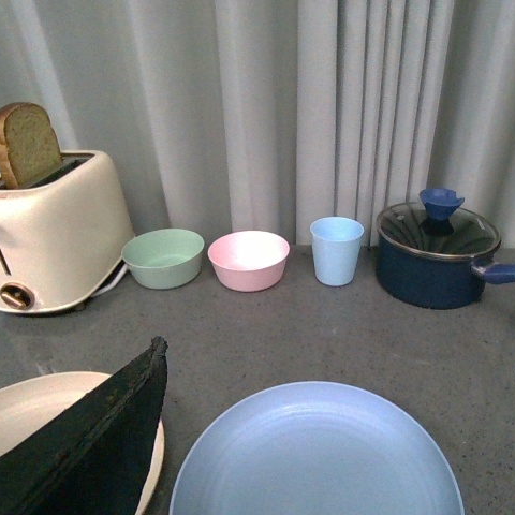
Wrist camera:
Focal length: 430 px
How far the fingers are from the light blue plate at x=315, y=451?
(1) 32.3 centimeters
(2) 15.4 centimeters
(1) 32.3 centimeters
